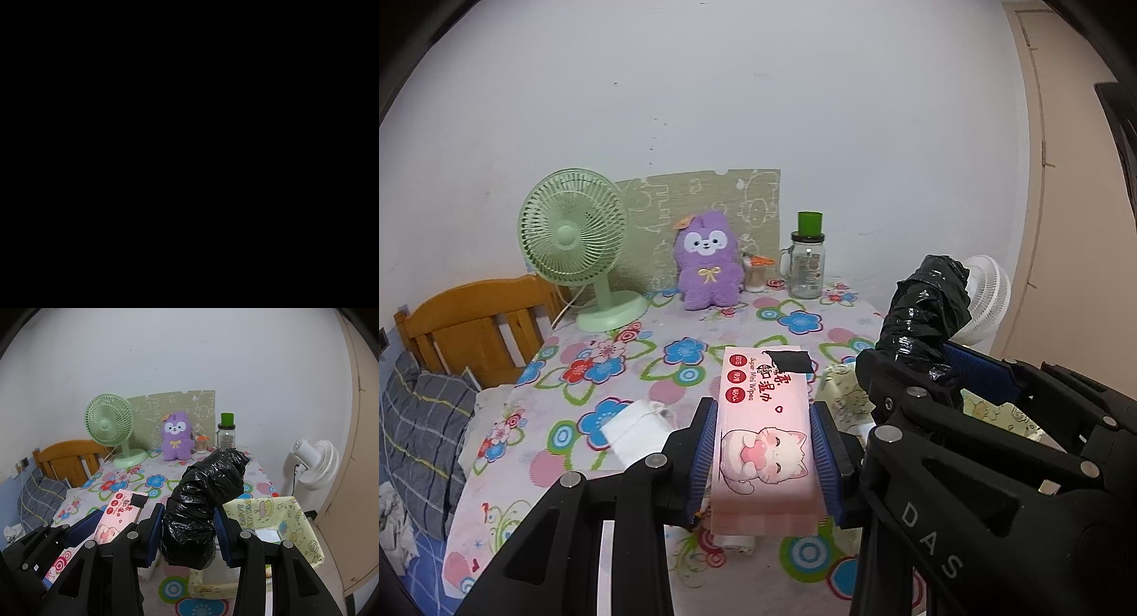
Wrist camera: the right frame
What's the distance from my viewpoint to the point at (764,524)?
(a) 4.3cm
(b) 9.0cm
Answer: b
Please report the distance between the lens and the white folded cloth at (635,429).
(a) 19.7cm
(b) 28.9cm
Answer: b
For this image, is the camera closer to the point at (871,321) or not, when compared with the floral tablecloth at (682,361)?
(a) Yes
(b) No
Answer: b
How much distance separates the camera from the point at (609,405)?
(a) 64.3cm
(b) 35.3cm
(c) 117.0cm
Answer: b
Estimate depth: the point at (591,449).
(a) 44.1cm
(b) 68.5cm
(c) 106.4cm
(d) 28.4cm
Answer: d
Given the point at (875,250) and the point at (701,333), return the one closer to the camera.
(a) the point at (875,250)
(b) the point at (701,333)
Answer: b
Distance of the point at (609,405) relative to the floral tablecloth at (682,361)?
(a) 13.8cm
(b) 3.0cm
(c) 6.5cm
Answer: a
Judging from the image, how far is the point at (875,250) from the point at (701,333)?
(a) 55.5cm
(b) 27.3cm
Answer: a
